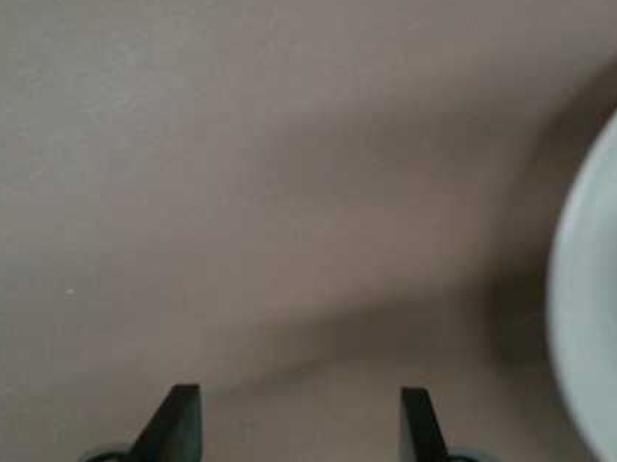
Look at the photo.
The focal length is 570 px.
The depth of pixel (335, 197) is 8.0 in.
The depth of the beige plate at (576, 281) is 7.5 in.
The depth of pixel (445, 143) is 7.7 in.
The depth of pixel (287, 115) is 7.8 in.
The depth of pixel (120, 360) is 8.9 in.
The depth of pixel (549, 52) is 7.3 in.
